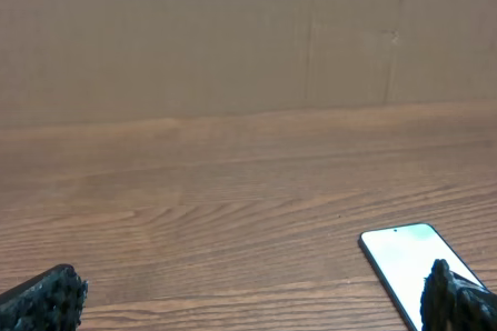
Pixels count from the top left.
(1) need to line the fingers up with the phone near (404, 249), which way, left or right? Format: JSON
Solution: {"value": "right"}
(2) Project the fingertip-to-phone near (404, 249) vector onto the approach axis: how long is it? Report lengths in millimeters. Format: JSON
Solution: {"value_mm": 186}
